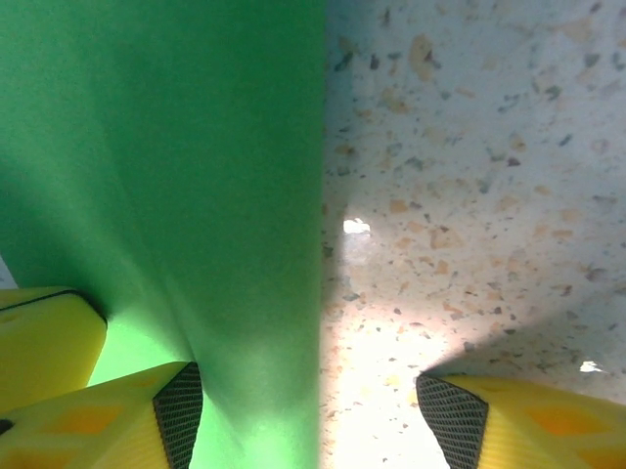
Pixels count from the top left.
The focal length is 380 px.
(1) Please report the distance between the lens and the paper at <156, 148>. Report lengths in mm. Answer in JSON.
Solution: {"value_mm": 68}
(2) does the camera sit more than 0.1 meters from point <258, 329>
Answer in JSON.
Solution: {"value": false}
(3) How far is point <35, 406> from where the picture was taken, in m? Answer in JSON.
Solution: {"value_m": 0.068}
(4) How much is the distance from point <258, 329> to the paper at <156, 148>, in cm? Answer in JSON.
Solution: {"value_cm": 4.3}
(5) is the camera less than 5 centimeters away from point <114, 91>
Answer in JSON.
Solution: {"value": false}
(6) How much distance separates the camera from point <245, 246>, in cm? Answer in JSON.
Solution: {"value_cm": 7.4}
